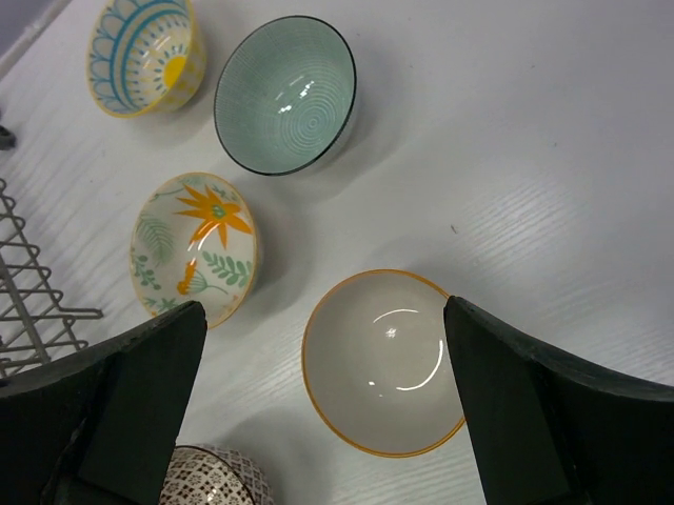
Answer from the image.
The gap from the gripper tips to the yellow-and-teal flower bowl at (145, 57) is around 0.369 metres.
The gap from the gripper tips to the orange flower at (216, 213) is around 0.230 metres.
